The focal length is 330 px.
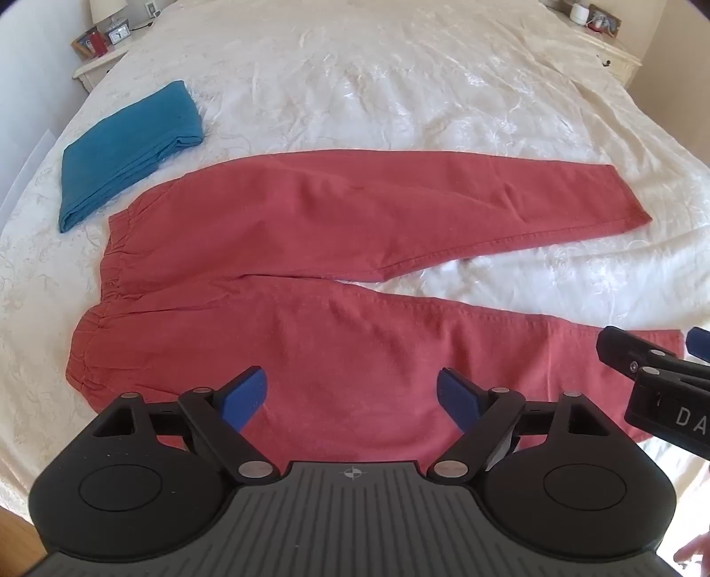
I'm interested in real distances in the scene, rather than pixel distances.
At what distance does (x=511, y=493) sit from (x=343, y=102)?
0.61m

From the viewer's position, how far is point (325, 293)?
1.231 ft

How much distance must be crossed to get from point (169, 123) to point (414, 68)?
0.51 meters

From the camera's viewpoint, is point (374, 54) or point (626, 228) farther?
point (374, 54)

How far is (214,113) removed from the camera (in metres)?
0.53

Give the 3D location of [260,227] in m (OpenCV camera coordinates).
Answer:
(-0.117, -0.091, 0.400)

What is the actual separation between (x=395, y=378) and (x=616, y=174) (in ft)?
1.79

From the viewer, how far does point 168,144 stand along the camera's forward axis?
470 millimetres

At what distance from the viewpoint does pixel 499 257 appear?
1.324 feet

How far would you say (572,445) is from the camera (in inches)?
2.41

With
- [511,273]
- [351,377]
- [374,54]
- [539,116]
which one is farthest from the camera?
[374,54]

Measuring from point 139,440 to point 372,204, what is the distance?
15.19 inches

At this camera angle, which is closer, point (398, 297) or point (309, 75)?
point (398, 297)

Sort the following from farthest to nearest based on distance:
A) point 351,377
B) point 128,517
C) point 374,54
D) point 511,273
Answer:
point 374,54 → point 511,273 → point 351,377 → point 128,517

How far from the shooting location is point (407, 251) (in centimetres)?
40.2

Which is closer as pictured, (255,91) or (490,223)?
(490,223)

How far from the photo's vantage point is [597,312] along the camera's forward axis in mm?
370

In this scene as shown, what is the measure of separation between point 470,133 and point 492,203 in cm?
15.8

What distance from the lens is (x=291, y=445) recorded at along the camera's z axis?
31.8 cm

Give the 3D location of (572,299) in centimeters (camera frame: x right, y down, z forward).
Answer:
(29.9, 0.0, 37.8)

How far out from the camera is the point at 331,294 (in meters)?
0.37

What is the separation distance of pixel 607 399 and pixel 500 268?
0.23 meters

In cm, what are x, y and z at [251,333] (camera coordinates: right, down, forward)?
(-11.3, 3.7, 35.3)
